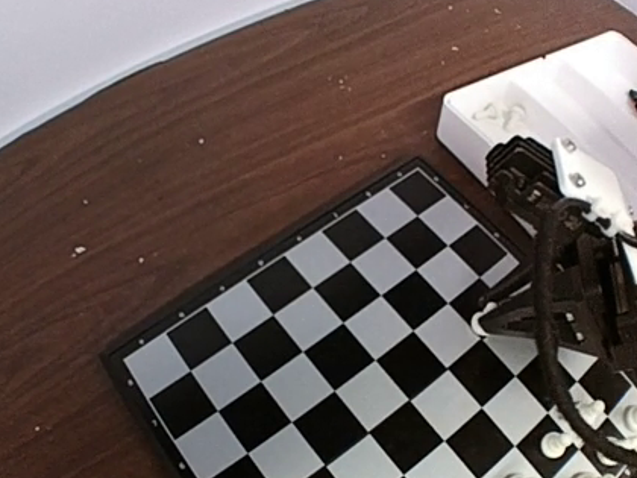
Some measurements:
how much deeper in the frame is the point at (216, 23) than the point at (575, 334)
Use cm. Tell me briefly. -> About 26.9cm further away.
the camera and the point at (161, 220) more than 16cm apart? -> Yes
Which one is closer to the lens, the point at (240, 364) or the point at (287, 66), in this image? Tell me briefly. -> the point at (240, 364)
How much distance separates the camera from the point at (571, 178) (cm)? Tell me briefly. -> That's 20.6cm.
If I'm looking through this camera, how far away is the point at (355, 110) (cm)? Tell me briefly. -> Its depth is about 44.8cm.
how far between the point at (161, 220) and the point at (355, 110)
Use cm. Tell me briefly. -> Looks like 19.6cm.
